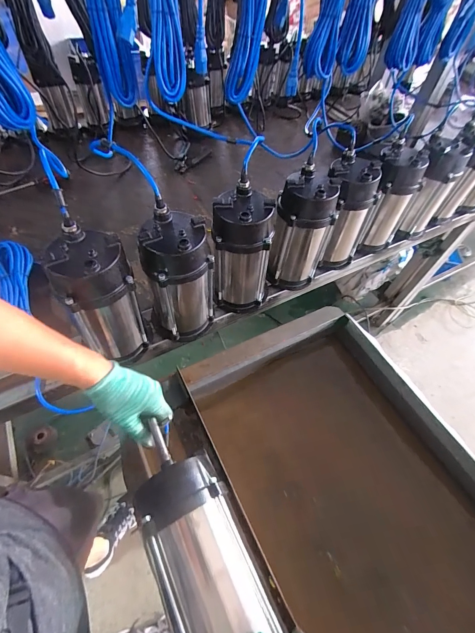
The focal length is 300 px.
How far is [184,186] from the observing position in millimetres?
1016

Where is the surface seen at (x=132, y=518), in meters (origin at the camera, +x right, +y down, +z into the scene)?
(-0.373, 0.719, 1.056)

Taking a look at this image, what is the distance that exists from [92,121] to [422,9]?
107.9 cm

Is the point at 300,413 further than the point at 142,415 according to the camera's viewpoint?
Yes

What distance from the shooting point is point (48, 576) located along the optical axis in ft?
1.044

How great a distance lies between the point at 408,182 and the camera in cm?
69.0

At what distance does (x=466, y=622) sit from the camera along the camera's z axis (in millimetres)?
543

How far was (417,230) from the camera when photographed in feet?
2.866

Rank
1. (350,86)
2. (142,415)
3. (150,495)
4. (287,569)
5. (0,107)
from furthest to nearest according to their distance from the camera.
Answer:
(350,86) → (287,569) → (0,107) → (142,415) → (150,495)

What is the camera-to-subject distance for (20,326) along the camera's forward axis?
0.366 meters

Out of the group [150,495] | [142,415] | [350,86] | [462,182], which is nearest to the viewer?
[150,495]

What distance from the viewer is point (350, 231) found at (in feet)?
2.393

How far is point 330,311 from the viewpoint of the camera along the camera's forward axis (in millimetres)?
734

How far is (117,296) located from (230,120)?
3.650 feet

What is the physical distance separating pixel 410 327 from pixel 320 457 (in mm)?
1229

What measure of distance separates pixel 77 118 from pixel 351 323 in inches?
48.34

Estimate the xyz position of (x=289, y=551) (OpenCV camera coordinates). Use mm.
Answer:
(105, 473, 598)

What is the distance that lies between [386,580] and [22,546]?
0.652m

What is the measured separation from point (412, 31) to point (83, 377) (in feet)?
3.642

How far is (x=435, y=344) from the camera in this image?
1589 mm

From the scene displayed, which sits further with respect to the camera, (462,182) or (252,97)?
(252,97)

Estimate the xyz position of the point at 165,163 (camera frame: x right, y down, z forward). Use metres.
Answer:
(-0.254, -0.543, 1.052)

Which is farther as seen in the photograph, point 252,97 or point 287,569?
point 252,97
